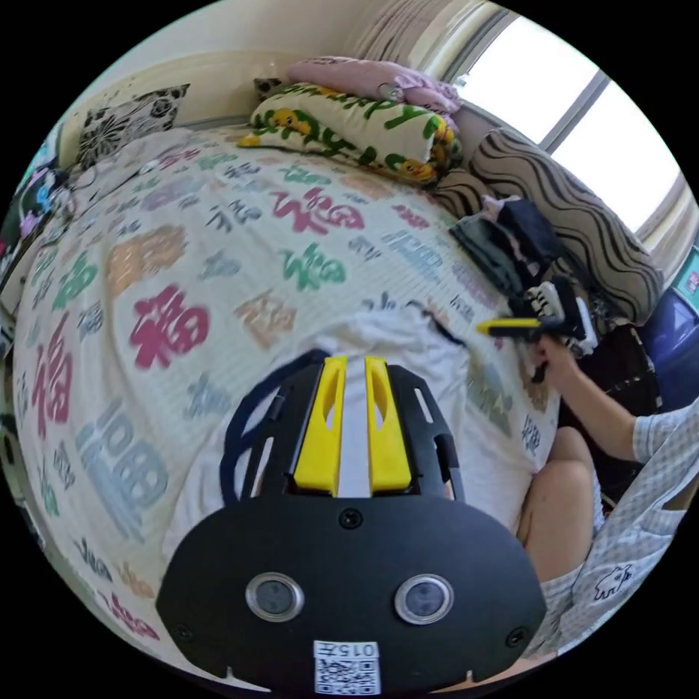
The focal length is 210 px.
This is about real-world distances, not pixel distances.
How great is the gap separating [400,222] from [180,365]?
627 mm

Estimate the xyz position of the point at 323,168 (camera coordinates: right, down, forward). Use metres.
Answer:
(-0.100, -0.651, 0.594)

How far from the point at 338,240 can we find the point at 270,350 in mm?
276

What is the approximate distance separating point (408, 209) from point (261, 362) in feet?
2.267

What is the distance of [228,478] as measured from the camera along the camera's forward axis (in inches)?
7.47

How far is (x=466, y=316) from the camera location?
17.02 inches

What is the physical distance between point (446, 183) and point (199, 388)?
1159 millimetres

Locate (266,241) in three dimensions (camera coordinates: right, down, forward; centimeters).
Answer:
(-15.7, -20.2, 35.0)

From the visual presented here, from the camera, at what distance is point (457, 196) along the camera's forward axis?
2.372ft

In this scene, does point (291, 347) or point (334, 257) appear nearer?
point (291, 347)

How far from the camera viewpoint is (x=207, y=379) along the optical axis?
231mm

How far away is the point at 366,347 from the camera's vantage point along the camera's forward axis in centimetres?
31.2

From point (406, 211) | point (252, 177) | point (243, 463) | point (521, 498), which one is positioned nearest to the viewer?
point (243, 463)

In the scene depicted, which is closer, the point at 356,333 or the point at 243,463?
the point at 243,463

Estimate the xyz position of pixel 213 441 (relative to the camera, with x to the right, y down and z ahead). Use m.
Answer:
(-0.160, 0.106, 0.203)

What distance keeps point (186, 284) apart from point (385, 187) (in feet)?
2.511

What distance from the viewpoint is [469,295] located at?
47.8 cm

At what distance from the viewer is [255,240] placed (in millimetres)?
344

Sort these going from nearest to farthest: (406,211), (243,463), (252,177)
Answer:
1. (243,463)
2. (252,177)
3. (406,211)

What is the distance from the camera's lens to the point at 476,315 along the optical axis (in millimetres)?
450

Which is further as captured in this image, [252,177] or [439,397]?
[252,177]

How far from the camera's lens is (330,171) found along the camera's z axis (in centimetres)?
59.4

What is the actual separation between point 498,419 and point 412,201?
2.606 ft
